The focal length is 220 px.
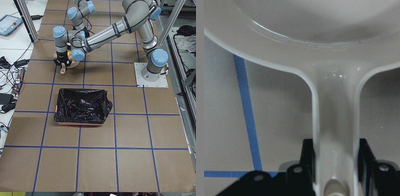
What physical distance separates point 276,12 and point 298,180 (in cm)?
13.4

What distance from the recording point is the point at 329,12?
17.6cm

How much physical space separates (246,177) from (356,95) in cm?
8.1

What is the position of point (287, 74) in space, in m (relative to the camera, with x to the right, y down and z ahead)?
(-0.013, -0.023, 0.212)

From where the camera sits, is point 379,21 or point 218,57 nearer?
point 379,21

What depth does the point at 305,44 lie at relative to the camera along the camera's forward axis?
7.19 inches

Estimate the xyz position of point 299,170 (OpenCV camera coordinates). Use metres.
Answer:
(-0.001, 0.036, 0.109)

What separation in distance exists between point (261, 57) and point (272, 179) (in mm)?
76

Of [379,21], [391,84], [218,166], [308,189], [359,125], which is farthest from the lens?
[218,166]

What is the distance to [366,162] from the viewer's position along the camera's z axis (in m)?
0.119

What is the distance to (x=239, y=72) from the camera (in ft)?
0.712

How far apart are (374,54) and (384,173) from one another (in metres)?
0.084

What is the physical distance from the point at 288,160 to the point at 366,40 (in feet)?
0.510

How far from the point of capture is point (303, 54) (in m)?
0.166

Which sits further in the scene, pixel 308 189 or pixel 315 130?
pixel 315 130

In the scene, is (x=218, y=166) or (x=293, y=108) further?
(x=218, y=166)

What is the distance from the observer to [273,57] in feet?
0.495

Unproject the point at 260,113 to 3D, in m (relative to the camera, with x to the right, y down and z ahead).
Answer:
(-0.043, 0.016, 0.231)

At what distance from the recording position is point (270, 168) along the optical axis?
0.258 metres

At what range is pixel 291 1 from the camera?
0.176 meters

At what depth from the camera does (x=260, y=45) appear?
16.1 centimetres

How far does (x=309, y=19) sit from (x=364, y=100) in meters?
0.094

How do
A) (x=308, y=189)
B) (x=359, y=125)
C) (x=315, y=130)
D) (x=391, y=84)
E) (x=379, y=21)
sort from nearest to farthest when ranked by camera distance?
(x=308, y=189), (x=315, y=130), (x=379, y=21), (x=391, y=84), (x=359, y=125)
